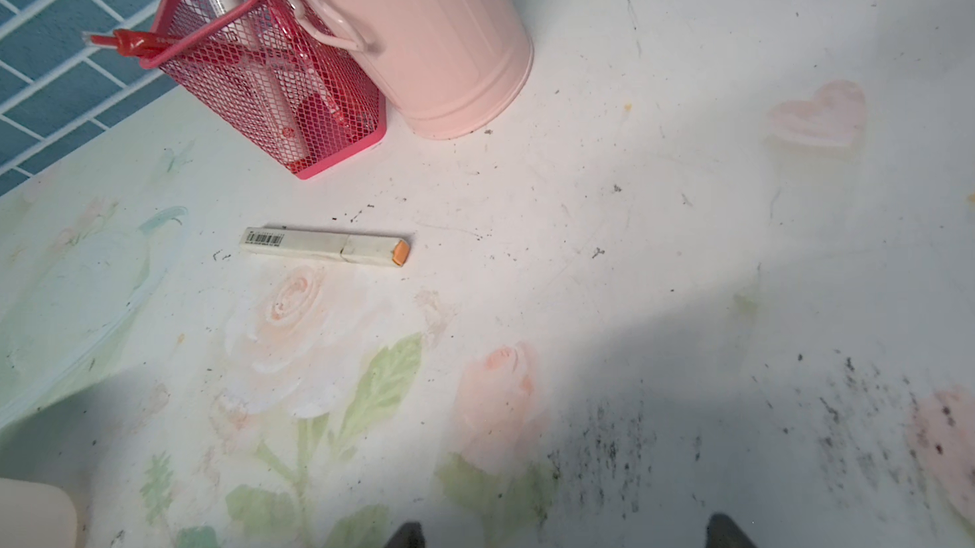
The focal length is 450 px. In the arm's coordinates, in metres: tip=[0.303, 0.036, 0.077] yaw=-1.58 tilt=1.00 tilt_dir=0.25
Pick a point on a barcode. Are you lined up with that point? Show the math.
Barcode: at (266, 240)
Going straight down, the gripper lands at: (631, 536)
Error right in the picture ≈ -0.219 m
Error up in the picture ≈ 0.151 m
Picture right, in the arm's axes = (cos(yaw), sin(yaw)) = (cos(-1.58), sin(-1.58)) = (-0.009, -1.000)
Picture up, in the arm's axes = (-sin(yaw), cos(yaw)) = (1.000, -0.009)
Move = error right · picture right + error up · picture up = -0.219 · (-0.009, -1.000) + 0.151 · (1.000, -0.009) = (0.153, 0.218) m
Goal = tip + move = (0.303, 0.036) + (0.153, 0.218) = (0.456, 0.254) m
Length of the move = √(0.153² + 0.218²) = 0.266 m
Lined up (within 0.02 m)? 0.266 ≥ 0.02, so no
